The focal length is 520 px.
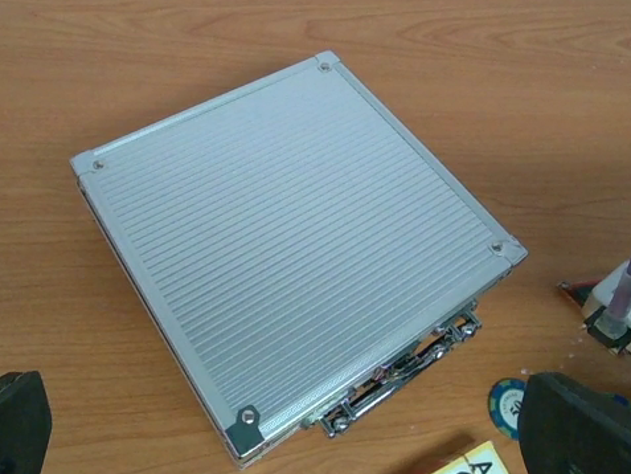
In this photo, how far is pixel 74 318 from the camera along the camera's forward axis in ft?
1.09

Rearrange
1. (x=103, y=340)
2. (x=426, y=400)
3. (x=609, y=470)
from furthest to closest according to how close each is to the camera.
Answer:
(x=426, y=400) → (x=103, y=340) → (x=609, y=470)

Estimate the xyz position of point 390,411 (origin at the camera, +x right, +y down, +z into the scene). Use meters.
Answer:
(0.049, 0.115, 0.349)

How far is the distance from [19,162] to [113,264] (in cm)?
11.0

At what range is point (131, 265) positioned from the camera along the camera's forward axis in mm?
279

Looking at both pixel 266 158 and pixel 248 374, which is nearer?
pixel 248 374

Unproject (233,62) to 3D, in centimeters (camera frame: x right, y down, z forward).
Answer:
(-7.1, -15.1, 44.0)

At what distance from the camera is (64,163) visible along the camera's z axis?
14.69 inches

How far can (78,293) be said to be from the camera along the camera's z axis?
33.8 cm

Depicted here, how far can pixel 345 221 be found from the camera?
309 millimetres

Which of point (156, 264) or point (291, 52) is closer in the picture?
point (156, 264)

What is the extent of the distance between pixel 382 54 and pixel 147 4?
0.22m

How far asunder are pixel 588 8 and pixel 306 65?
0.38 metres

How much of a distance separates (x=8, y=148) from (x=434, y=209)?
1.017ft

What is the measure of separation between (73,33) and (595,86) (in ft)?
1.60

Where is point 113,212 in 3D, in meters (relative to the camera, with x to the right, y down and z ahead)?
(-0.118, -0.014, 0.293)

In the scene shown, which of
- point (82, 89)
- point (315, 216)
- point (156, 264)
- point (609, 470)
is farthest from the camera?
point (82, 89)

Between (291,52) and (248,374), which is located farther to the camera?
(291,52)

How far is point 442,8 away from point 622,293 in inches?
13.79

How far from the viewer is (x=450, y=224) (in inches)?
12.54

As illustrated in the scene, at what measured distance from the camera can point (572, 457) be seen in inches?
3.26

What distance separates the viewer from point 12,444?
3.20 inches

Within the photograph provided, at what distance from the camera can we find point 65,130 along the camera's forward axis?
15.13 inches
